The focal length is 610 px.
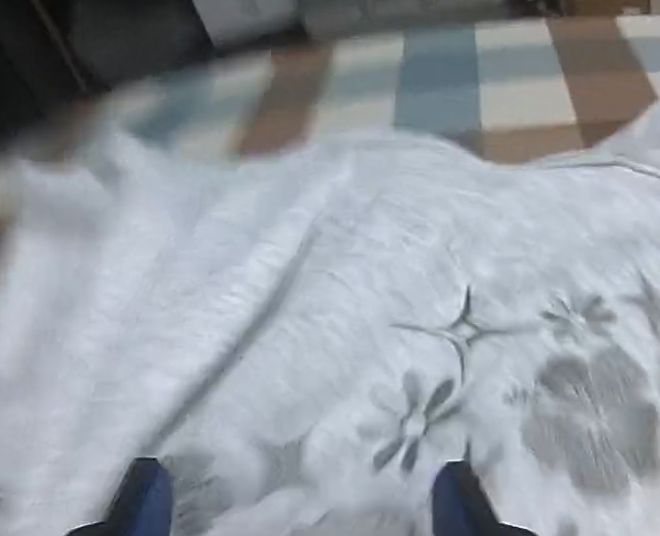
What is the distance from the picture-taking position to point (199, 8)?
1.525 m

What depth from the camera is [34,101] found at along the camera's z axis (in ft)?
5.863

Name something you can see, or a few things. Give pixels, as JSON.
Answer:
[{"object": "checked mat", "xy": [484, 77]}]

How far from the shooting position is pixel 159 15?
1671 mm

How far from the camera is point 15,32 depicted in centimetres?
167.3

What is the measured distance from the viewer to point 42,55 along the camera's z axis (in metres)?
1.781

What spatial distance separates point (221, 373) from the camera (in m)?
0.228
